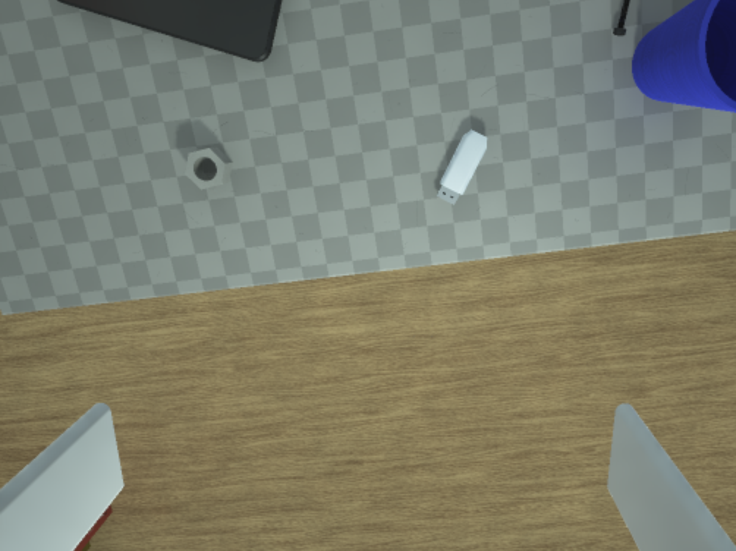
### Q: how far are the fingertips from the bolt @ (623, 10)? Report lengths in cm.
32.2 centimetres

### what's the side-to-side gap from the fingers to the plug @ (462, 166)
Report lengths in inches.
1.6 inches to the right

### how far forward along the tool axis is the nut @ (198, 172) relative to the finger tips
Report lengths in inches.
10.4 inches

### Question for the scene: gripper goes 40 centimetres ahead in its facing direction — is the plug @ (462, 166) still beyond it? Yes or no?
no

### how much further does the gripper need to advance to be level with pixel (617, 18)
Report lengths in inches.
10.5 inches

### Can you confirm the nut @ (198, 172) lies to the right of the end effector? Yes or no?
no

